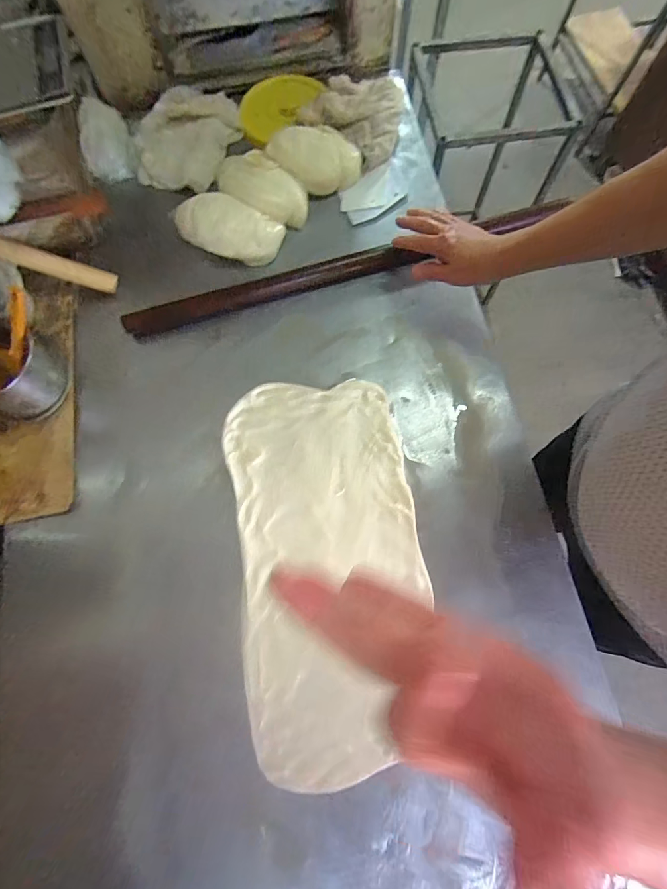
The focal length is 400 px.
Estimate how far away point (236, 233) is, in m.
0.674
